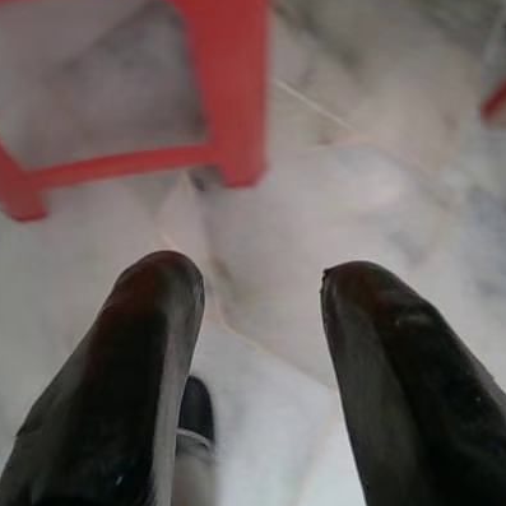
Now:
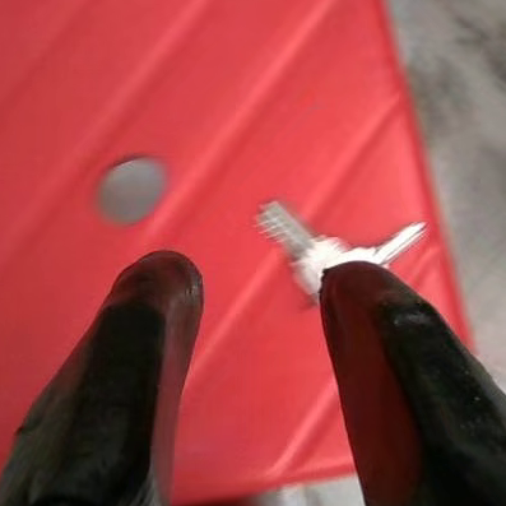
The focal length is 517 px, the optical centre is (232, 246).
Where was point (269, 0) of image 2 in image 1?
out of view
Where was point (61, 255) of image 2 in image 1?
out of view
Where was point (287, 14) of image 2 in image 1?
out of view
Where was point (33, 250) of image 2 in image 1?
out of view
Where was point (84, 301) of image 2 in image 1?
out of view
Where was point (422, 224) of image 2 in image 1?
out of view
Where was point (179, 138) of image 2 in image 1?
out of view
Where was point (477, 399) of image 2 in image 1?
on the gripper
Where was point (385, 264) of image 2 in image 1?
out of view
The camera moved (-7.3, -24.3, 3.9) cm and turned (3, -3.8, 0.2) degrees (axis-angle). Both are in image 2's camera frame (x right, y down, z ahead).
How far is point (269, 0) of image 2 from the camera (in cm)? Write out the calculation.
In image 1: out of view, so can't triangulate
Depth ~ 25.1 cm
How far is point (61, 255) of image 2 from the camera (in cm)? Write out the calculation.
In image 1: out of view, so can't triangulate
Depth ~ 23.0 cm
